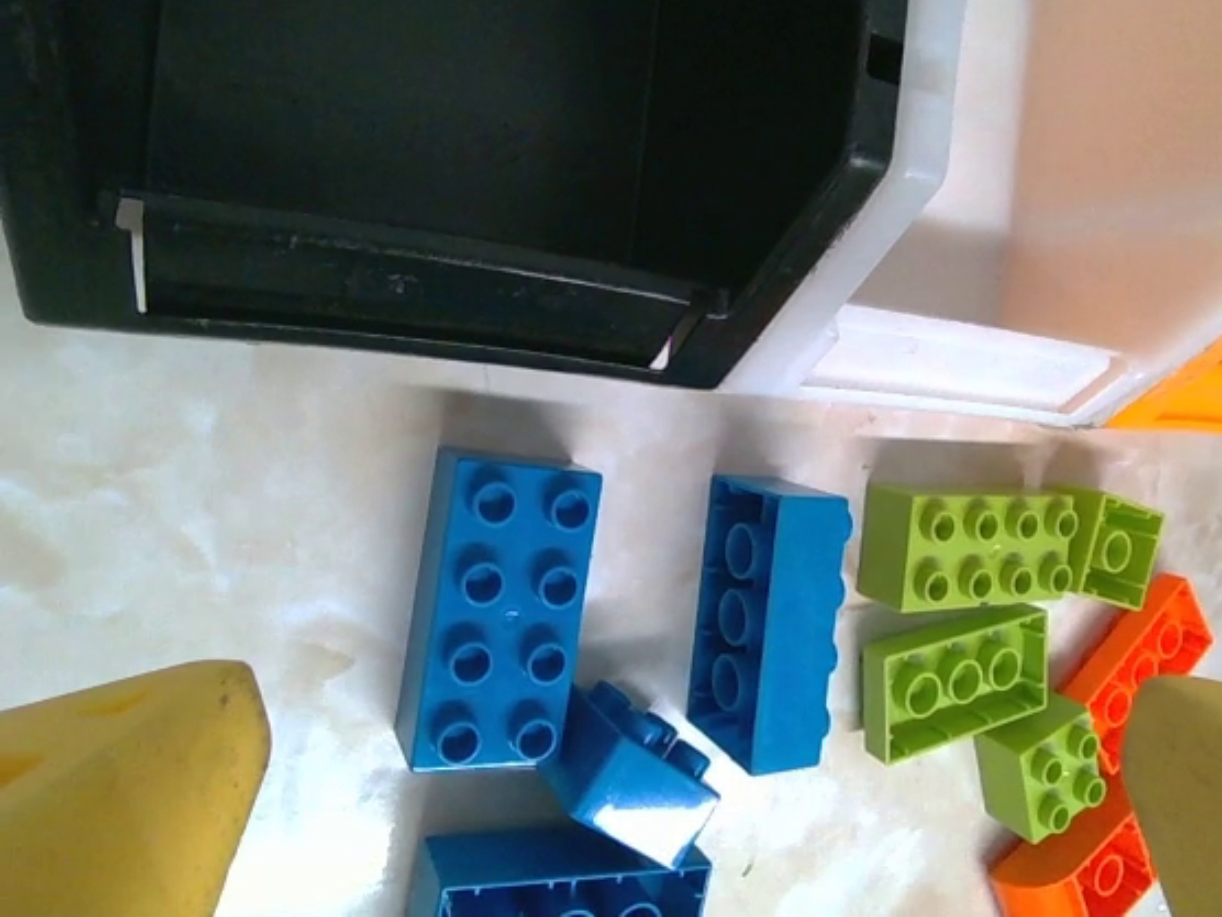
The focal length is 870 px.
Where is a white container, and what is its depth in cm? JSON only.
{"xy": [1115, 214], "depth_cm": 22.1}
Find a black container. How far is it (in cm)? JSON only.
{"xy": [524, 113], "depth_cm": 18.9}
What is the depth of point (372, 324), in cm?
14.9
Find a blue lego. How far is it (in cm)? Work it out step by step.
Position in the image: (500, 592)
Endpoints: (474, 766), (521, 462)
Size in the image = √((521 − 474)² + (766 − 462)²) = 308 px
Physical size ≈ 6.3 cm
Distance = focal length × physical size ÷ size in the image = 870 × 6.3 ÷ 308 = 17.8 cm
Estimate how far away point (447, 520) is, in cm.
17.2
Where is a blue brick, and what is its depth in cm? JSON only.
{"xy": [774, 544], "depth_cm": 19.2}
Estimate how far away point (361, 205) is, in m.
0.176
